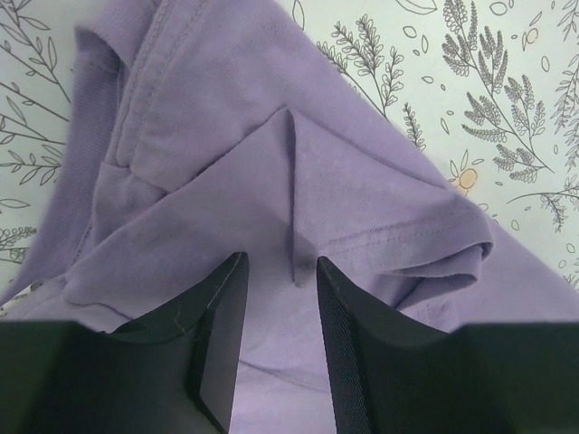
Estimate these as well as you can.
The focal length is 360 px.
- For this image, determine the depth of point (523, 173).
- 0.187m
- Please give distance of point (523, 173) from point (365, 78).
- 0.109m
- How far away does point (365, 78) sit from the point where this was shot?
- 0.144m
